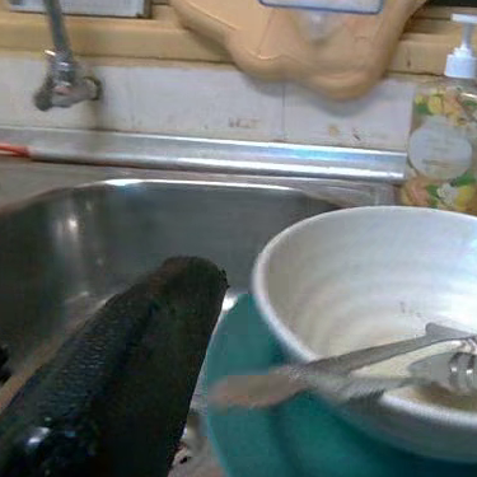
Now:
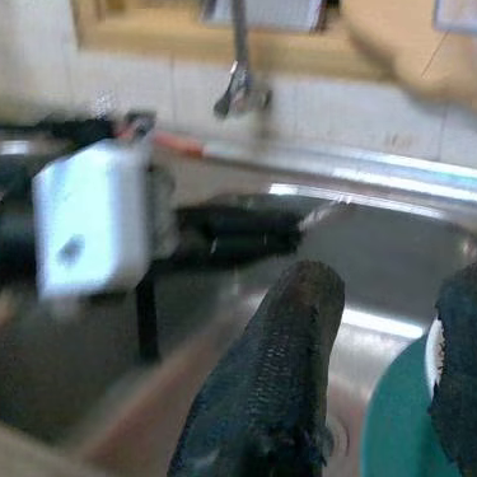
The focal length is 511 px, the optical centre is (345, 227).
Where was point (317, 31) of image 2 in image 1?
[143, 16]
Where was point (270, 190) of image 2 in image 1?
[111, 184]
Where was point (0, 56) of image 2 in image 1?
out of view
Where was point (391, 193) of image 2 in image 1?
[241, 175]
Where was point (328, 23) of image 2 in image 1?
[155, 8]
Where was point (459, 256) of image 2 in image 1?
hidden
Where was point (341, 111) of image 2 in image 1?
[179, 98]
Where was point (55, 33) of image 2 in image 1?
out of view
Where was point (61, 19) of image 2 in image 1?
out of view
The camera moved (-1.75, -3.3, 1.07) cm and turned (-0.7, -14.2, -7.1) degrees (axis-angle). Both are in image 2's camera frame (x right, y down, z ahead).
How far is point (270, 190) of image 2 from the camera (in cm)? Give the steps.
In image 1: (111, 184)
Lens distortion: small
With the camera's turn undone = (111, 184) rotated by (0.7, 14.2, 7.1) degrees = (257, 162)
Shift in y = 162 − 190 = -28 px
Pixels from centre = 162 − 227 = -65 px
Depth = (focal length × move down − pixels from centre × move ahead) / shift = (511 × (-3.3) − (-65) × 1.07) / (-28) = (-1686.3 − (-69.55)) / (-28) = -1616.75 / (-28) = 57.7 cm
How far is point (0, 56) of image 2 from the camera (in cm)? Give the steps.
In image 1: out of view, so can't triangulate
Depth by eye ≈ 76.8 cm
